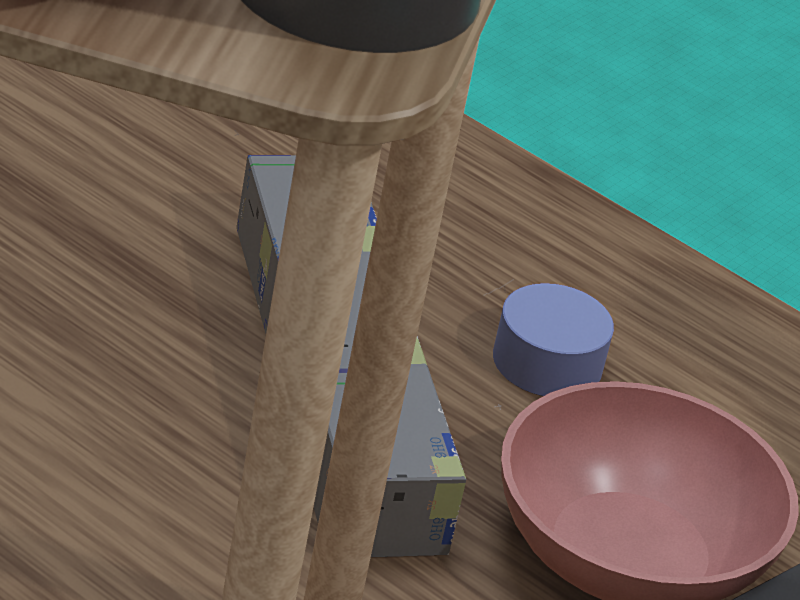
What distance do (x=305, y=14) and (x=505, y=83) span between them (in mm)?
2133

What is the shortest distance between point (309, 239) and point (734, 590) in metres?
0.356

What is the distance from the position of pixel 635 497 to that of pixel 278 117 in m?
0.432

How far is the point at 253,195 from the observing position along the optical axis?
1.058 metres

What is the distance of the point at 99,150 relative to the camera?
1.119m

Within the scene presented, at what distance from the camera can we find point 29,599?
90.5 cm

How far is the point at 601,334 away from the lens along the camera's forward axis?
40.78 inches

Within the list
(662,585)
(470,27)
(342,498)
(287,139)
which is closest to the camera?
(470,27)

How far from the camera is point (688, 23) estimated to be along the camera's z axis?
288.5cm

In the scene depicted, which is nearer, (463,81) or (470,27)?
(470,27)

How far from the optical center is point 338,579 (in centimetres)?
87.2

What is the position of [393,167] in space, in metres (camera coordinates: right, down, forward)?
(-0.002, -0.038, 0.780)

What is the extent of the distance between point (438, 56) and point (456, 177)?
0.531 m

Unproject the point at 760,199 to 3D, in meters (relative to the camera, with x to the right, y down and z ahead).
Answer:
(0.351, -0.098, 2.637)

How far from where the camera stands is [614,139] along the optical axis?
2.681 meters

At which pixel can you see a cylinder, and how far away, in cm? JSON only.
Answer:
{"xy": [552, 338], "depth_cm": 102.9}

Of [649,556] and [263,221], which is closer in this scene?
[649,556]

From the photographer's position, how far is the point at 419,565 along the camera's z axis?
95.0 cm
